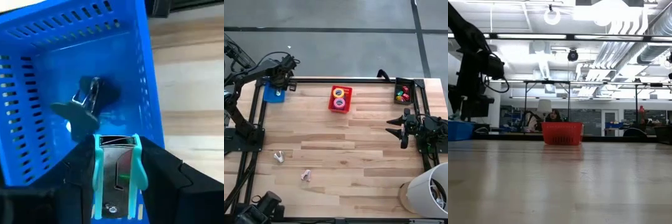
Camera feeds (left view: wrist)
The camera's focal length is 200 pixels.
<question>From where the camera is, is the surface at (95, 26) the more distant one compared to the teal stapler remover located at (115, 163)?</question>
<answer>yes</answer>
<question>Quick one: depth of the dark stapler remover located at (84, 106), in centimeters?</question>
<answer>It's 16.9 centimeters away.</answer>
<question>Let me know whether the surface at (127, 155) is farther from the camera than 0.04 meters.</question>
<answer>yes</answer>
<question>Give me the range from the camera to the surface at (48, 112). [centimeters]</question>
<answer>19.3 centimeters, roughly.</answer>
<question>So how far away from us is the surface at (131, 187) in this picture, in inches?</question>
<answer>3.7 inches from the camera.</answer>
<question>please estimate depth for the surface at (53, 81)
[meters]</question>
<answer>About 0.188 meters from the camera.</answer>
